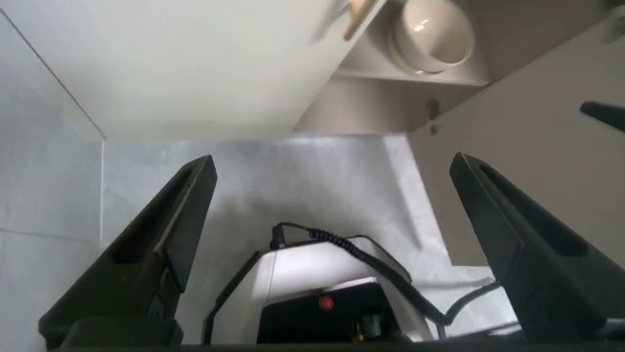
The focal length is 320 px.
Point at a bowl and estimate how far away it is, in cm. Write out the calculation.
Position in the image: (433, 34)
Opposite edges: (389, 36), (474, 36)
Span in pixels = 474 - 389 = 85 px
True span ≈ 16.3 cm
Depth = focal length * true span / span in pixels = 320 * 16.3 / 85 = 61.4 cm
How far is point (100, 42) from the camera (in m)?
0.392
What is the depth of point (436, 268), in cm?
102.4
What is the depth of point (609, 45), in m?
0.487
